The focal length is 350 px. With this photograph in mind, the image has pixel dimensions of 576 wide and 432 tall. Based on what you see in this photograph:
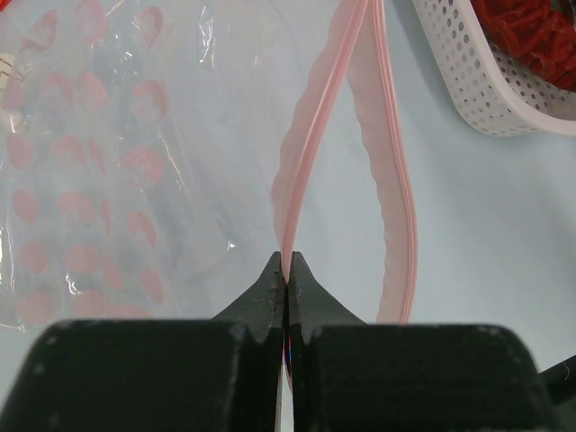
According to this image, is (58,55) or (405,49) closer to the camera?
(58,55)

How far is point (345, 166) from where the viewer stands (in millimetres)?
334

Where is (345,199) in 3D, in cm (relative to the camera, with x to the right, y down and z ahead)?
(5.1, -1.8, 33.1)

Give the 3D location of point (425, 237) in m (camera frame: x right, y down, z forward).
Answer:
(0.129, 0.018, 0.337)

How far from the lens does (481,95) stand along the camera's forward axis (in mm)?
301

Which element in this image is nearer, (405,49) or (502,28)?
(502,28)

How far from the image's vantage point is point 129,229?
296 millimetres

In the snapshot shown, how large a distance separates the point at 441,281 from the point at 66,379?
348mm

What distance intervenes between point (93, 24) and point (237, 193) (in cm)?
20.3

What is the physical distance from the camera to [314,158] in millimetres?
331

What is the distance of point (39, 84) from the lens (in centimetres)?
30.4

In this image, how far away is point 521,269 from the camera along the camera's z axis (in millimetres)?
346

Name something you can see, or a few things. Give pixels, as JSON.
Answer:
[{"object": "zipper", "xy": [310, 153]}]

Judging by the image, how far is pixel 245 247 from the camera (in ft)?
1.029

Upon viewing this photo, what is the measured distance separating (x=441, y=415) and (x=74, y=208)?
0.328m

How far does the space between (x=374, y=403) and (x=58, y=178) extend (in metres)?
0.338

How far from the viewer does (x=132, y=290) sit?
0.294m
